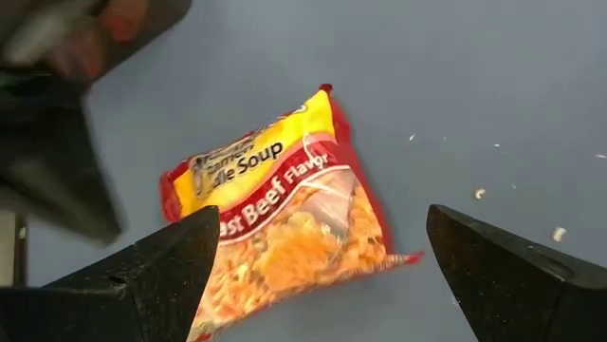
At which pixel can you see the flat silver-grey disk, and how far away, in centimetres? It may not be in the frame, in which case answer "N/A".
N/A

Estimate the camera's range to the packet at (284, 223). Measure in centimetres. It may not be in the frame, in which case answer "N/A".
About 15.4cm.

